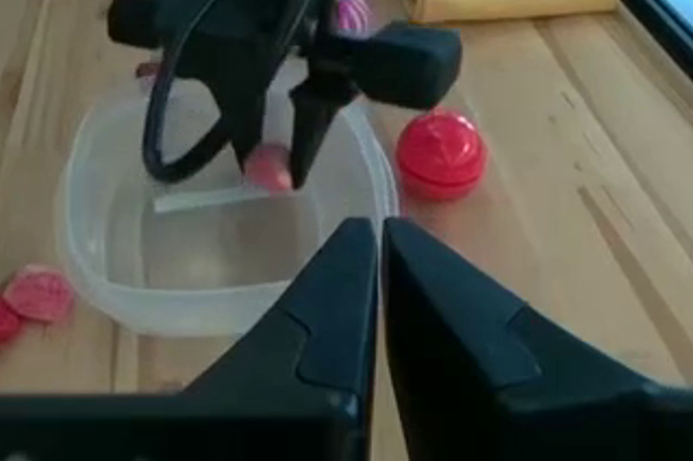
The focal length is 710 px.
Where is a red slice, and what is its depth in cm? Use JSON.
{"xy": [40, 292], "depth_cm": 35.4}
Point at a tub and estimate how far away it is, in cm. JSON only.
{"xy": [131, 244], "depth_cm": 39.5}
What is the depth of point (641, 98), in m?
0.522
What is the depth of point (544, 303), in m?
0.379
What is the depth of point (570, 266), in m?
0.399
